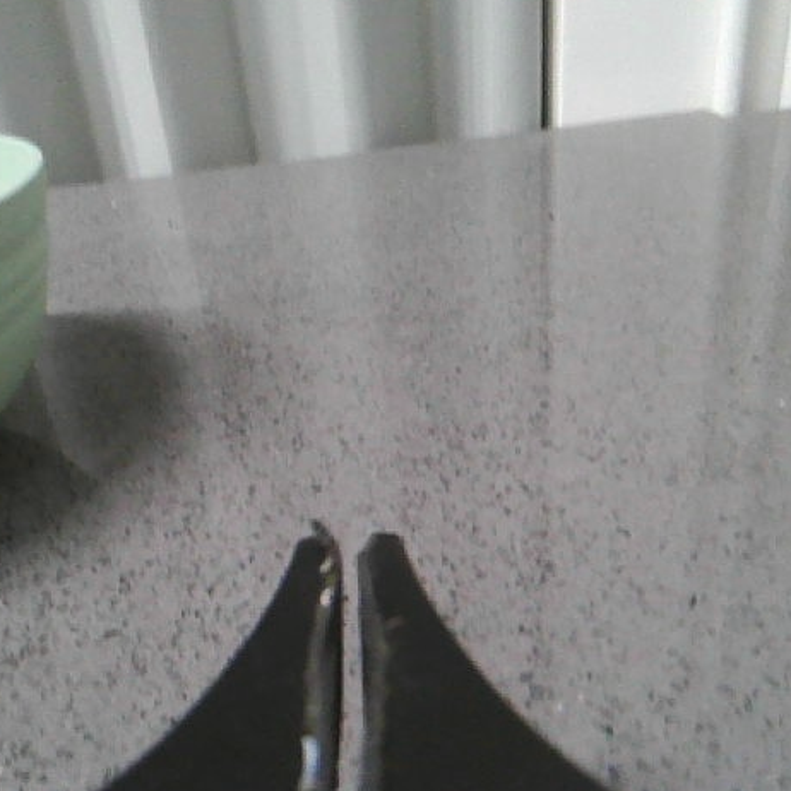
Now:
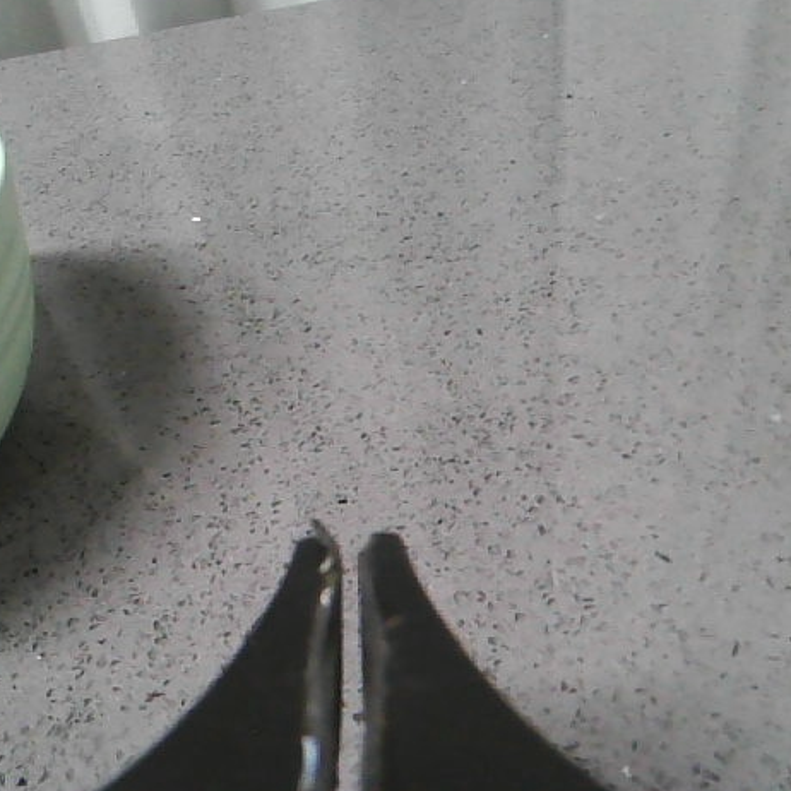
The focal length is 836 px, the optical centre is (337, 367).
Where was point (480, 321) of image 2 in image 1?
[459, 361]
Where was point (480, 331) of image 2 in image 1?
[458, 368]
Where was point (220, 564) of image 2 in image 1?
[191, 534]
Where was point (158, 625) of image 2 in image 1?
[124, 580]
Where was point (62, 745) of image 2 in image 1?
[11, 672]
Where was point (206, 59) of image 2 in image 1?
[228, 190]
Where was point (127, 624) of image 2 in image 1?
[93, 578]
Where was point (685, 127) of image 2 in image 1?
[654, 237]
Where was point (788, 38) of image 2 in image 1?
[748, 182]
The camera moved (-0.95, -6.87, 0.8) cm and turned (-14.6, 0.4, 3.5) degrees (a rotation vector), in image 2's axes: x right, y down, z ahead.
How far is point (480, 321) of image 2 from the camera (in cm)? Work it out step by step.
In image 1: (459, 361)
Lens distortion: small
Corrected for the turn = (459, 361) rotated by (14.6, -0.4, -3.5) degrees = (450, 135)
Shift in y = 135 - 321 = -186 px
Pixels from centre = 135 - 367 = -232 px
Depth = (focal length * move down - pixels from centre * move ahead) / shift = (836 * (-6.87) - (-232) * 0.8) / (-186) = (-5743.32 - (-185.6)) / (-186) = -5557.72 / (-186) = 29.9 cm
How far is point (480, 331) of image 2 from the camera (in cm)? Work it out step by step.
In image 1: (458, 368)
Lens distortion: small
Corrected for the turn = (458, 368) rotated by (14.6, -0.4, -3.5) degrees = (449, 143)
Shift in y = 143 - 331 = -188 px
Pixels from centre = 143 - 367 = -224 px
Depth = (focal length * move down - pixels from centre * move ahead) / shift = (836 * (-6.87) - (-224) * 0.8) / (-188) = (-5743.32 - (-179.2)) / (-188) = -5564.12 / (-188) = 29.6 cm
